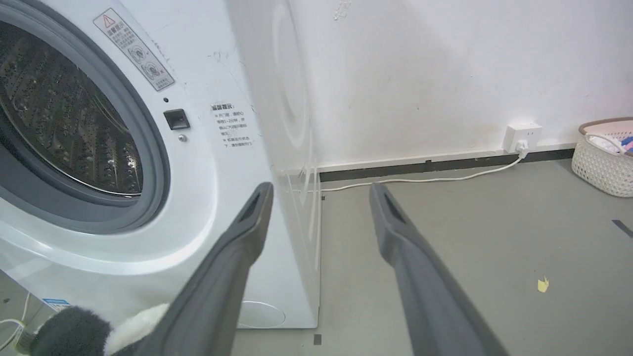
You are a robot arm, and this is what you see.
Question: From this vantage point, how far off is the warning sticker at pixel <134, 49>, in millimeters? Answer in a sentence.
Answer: The z-distance from the camera to the warning sticker at pixel <134, 49> is 225 mm.

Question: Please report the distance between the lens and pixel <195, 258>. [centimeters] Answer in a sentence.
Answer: The z-distance from the camera to pixel <195, 258> is 36.4 cm.

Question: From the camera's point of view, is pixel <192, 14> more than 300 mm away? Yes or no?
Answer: no

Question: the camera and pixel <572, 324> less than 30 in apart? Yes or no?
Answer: yes

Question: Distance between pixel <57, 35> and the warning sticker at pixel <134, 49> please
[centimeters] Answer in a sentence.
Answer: Pixel <57, 35> and the warning sticker at pixel <134, 49> are 7.6 cm apart.

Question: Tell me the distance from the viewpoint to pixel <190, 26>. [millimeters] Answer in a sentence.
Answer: The distance between the lens and pixel <190, 26> is 196 mm.

